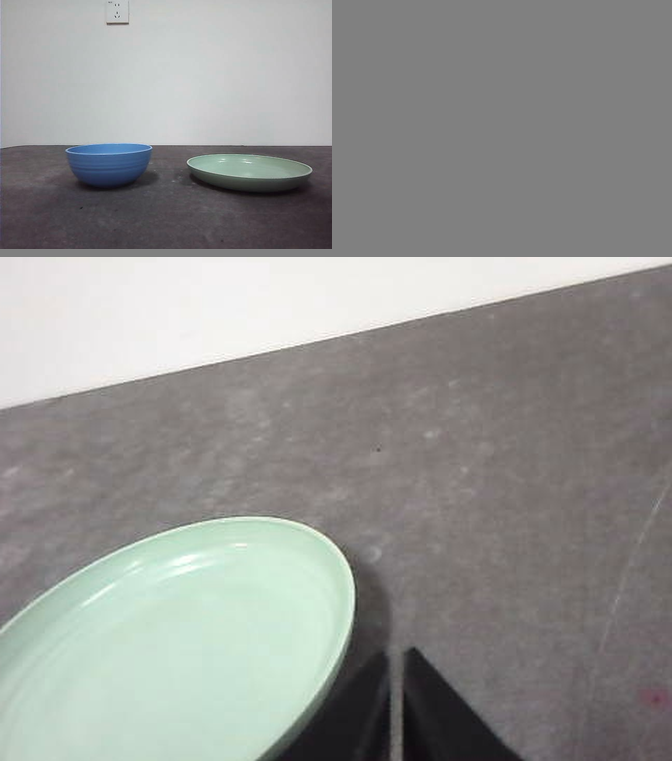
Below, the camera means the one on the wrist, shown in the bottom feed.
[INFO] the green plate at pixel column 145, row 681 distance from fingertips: 23 cm
